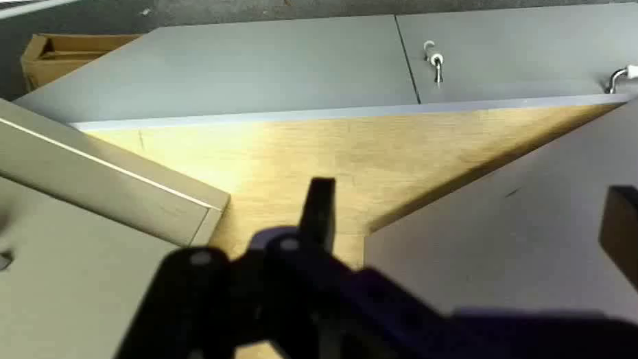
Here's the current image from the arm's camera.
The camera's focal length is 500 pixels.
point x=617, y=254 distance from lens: 14.6 centimetres
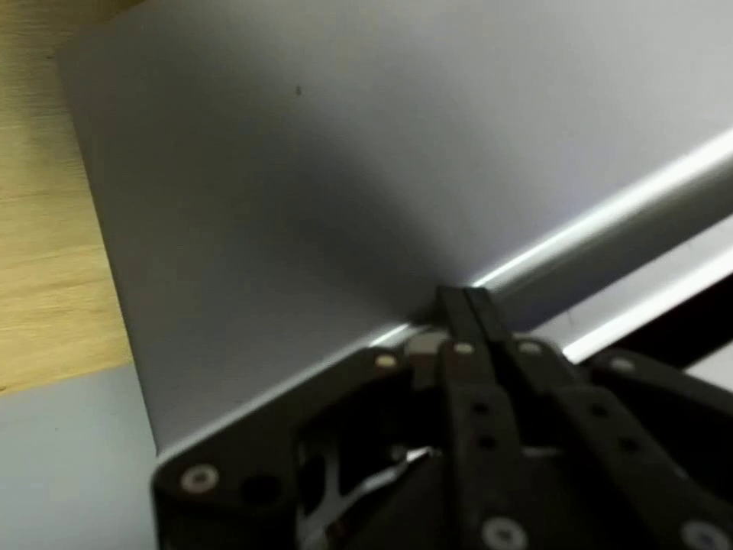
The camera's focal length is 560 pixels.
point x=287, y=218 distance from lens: 19.4 centimetres
